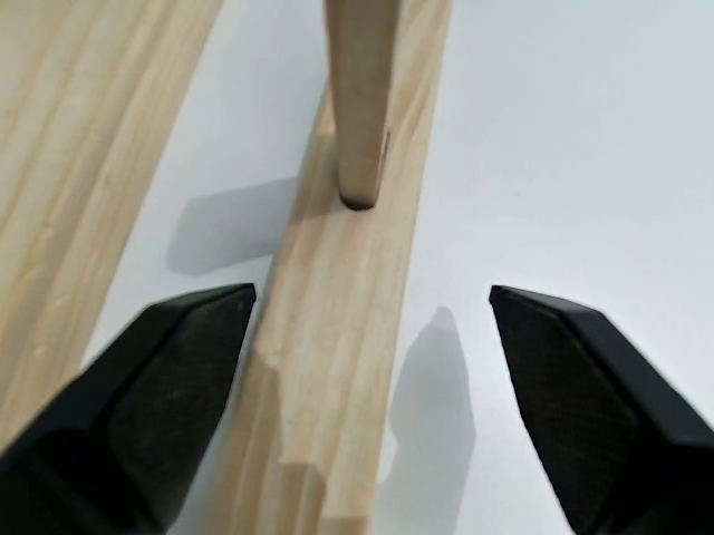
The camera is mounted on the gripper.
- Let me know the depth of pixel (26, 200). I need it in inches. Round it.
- Approx. 4in.
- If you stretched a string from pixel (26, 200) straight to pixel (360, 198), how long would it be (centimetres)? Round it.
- Approx. 10cm.
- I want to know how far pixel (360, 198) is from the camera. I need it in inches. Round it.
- Approx. 4in.
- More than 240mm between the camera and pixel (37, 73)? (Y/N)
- N.
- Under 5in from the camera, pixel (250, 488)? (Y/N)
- Y.
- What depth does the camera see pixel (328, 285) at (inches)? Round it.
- Approx. 4in.
